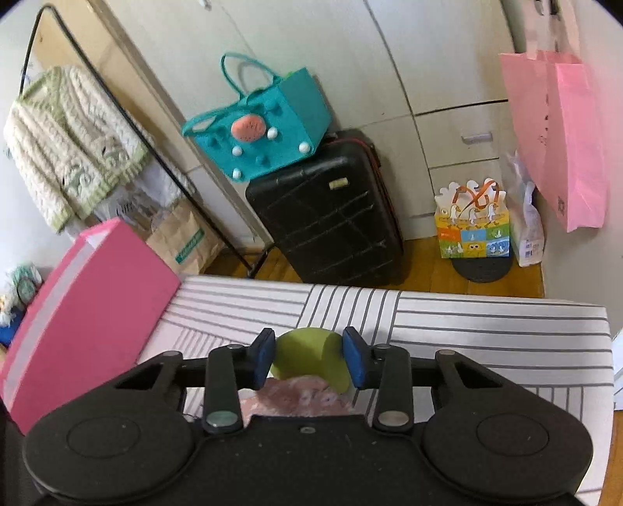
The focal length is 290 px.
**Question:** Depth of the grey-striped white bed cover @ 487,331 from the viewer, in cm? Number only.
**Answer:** 14.4

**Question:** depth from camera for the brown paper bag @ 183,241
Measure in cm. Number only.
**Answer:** 121.0

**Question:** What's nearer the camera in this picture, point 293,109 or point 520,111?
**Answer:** point 520,111

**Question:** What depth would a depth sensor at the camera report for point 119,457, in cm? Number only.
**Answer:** 3.7

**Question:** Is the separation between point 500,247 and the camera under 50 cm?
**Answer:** no

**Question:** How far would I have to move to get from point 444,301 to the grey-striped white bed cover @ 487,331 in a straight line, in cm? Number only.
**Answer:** 3.6

